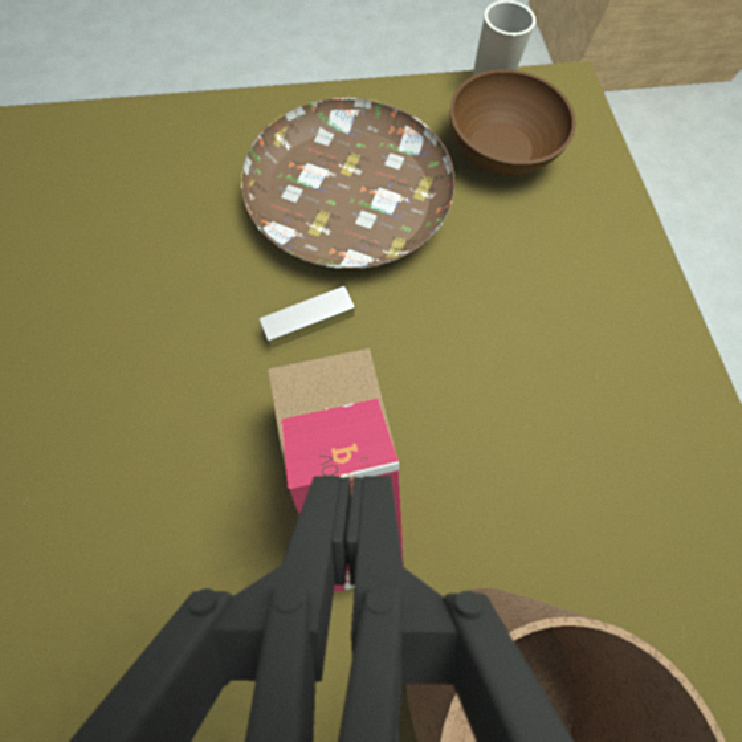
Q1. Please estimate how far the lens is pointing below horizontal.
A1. approximately 70 deg

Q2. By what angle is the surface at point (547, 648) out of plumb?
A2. approximately 90 deg

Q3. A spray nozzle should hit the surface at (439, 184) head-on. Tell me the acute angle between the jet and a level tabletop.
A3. approximately 50 deg

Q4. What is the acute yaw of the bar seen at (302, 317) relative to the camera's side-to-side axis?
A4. approximately 25 deg

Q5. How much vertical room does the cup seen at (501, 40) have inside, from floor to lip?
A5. approximately 0.08 meters

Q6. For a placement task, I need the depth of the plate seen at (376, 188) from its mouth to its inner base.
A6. approximately 0.02 meters

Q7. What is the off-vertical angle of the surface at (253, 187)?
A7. approximately 45 deg

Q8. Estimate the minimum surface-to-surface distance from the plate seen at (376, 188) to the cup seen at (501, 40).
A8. approximately 0.11 meters

